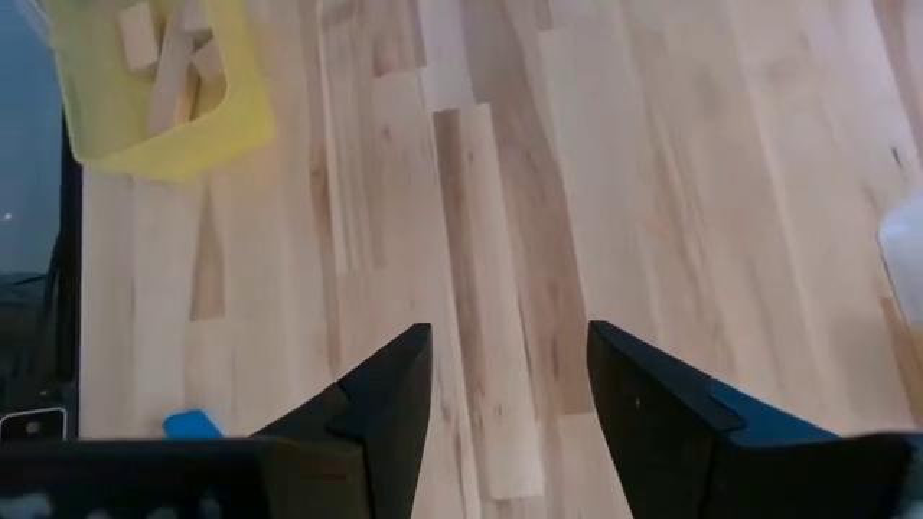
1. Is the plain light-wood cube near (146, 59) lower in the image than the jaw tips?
no
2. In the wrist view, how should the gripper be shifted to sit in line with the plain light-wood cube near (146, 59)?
left: 28.6 cm and up: 7.7 cm
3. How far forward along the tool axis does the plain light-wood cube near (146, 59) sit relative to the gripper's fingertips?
33.2 cm
